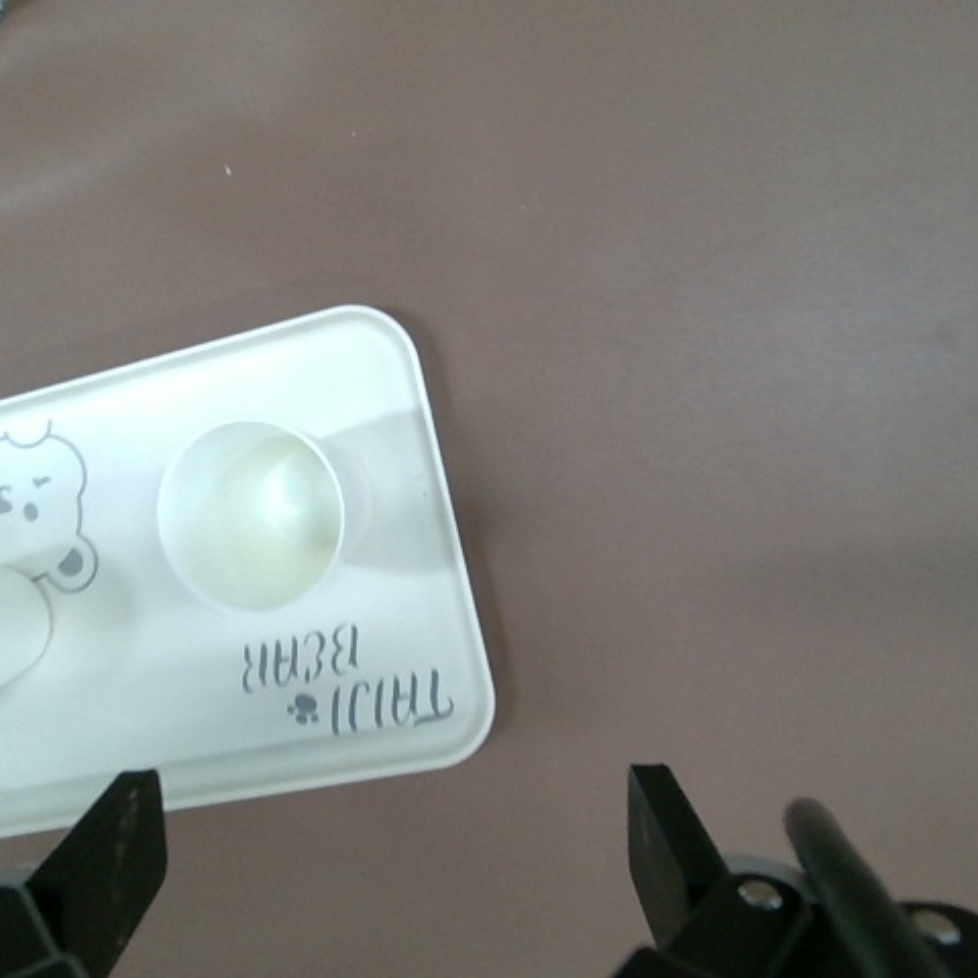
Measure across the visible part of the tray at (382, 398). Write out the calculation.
Physical size ≈ 22.4 cm
Edge pixels: (124, 368), (230, 797)
Size in the image = sqrt((230 - 124)^2 + (797 - 368)^2) = 442 px
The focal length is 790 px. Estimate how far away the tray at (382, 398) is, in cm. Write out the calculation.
Depth = focal length * physical size / size in the image = 790 * 22.4 / 442 = 40.0 cm
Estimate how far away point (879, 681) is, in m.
0.35
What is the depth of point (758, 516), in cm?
35.5
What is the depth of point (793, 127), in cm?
34.3
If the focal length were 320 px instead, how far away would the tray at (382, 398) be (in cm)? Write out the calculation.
Depth = focal length * physical size / size in the image = 320 * 22.4 / 442 = 16.2 cm
